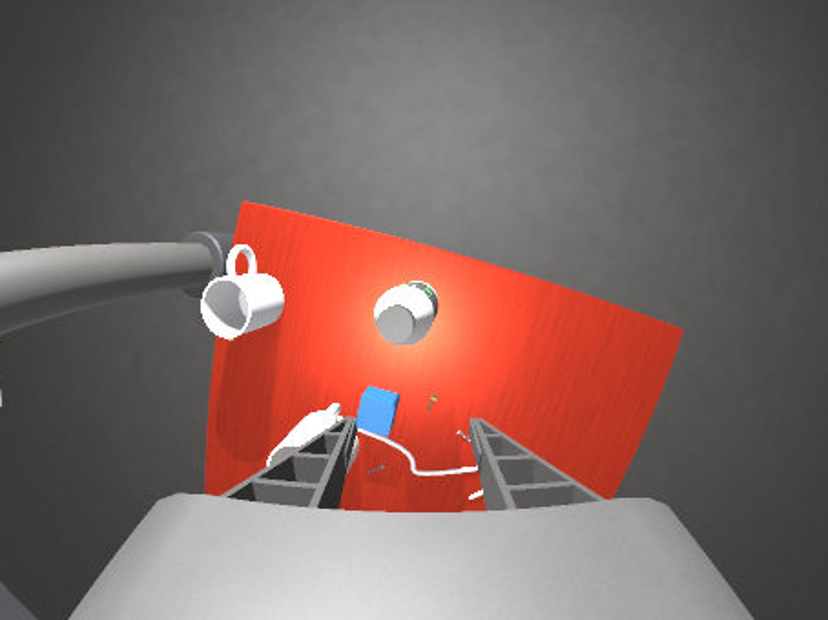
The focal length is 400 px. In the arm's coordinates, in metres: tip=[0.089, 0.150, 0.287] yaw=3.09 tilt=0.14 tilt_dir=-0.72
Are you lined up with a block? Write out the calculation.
Block: pixel (378, 411)
Going straight down, the gripper lands at: (445, 313)
Offset right in the image ≈ -0.072 m
Offset up in the image ≈ -0.111 m
Image right, in the arm's axes = (cos(yaw), sin(yaw)) = (cos(3.09), sin(3.09)) = (-0.999, 0.052)
Image up, in the arm's axes = (-sin(yaw), cos(yaw)) = (-0.052, -0.999)
Move = offset right × image right + offset up × image up = -0.072 × (-0.999, 0.052) + (-0.111) × (-0.052, -0.999) = (0.078, 0.107) m
New position = tip + move = (0.089, 0.150) + (0.078, 0.107) = (0.167, 0.257) m
Length of the move = √(0.078² + 0.107²) = 0.132 m
Lined up (within 0.02 m)? 0.132 ≥ 0.02, so no
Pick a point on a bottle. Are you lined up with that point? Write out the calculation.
Bottle: pixel (402, 318)
Going straight down, the gripper lands at: (445, 313)
Offset right in the image ≈ -0.029 m
Offset up in the image ≈ 0.016 m
Image right, in the arm's axes = (cos(yaw), sin(yaw)) = (cos(3.09), sin(3.09)) = (-0.999, 0.052)
Image up, in the arm's axes = (-sin(yaw), cos(yaw)) = (-0.052, -0.999)
Move = offset right × image right + offset up × image up = -0.029 × (-0.999, 0.052) + 0.016 × (-0.052, -0.999) = (0.028, -0.017) m
New position = tip + move = (0.089, 0.150) + (0.028, -0.017) = (0.117, 0.133) m
Length of the move = √(0.028² + (-0.017)²) = 0.033 m
Lined up (within 0.02 m)? 0.033 ≥ 0.02, so no
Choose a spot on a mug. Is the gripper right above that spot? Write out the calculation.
Mug: pixel (232, 303)
Going straight down, the gripper lands at: (445, 313)
Offset right in the image ≈ -0.270 m
Offset up in the image ≈ 0.010 m
Image right, in the arm's axes = (cos(yaw), sin(yaw)) = (cos(3.09), sin(3.09)) = (-0.999, 0.052)
Image up, in the arm's axes = (-sin(yaw), cos(yaw)) = (-0.052, -0.999)
Move = offset right × image right + offset up × image up = -0.270 × (-0.999, 0.052) + 0.010 × (-0.052, -0.999) = (0.269, -0.024) m
New position = tip + move = (0.089, 0.150) + (0.269, -0.024) = (0.358, 0.126) m
Length of the move = √(0.269² + (-0.024)²) = 0.270 m
Lined up (within 0.02 m)? 0.270 ≥ 0.02, so no
